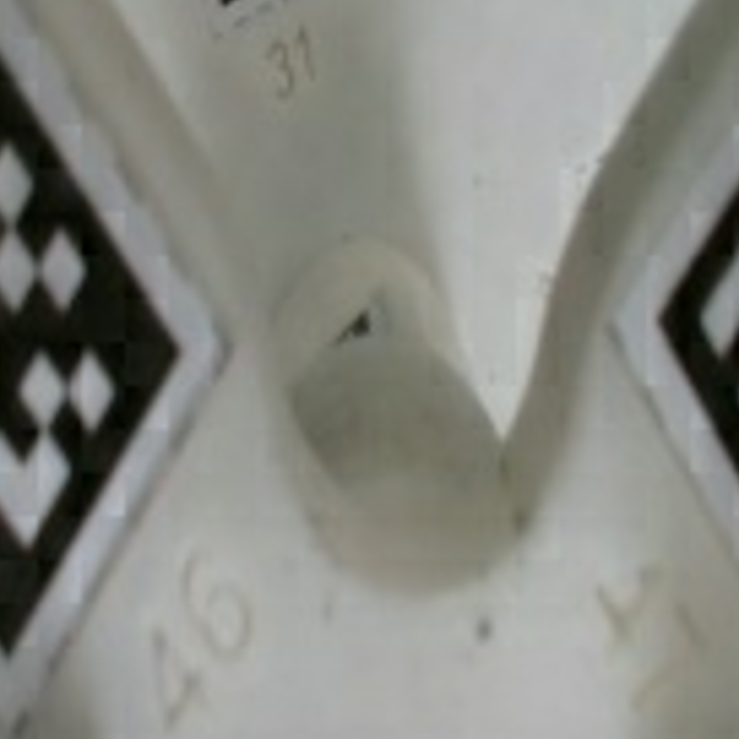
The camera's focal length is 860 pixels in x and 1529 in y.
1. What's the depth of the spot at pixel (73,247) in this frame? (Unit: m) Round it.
0.05 m
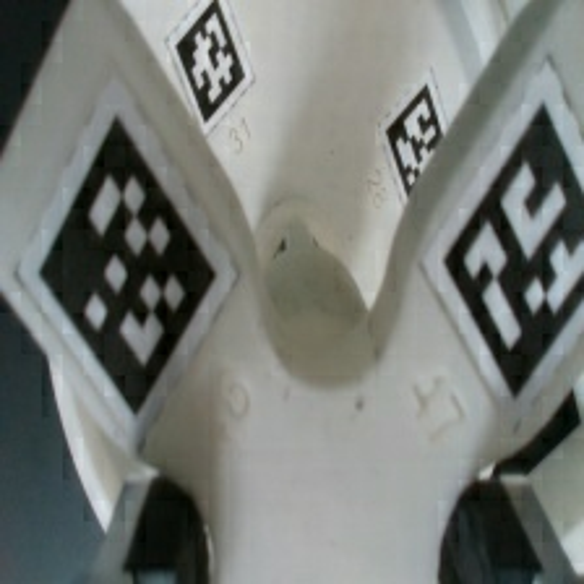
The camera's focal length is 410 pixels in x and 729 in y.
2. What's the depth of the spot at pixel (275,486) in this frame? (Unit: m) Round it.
0.07 m
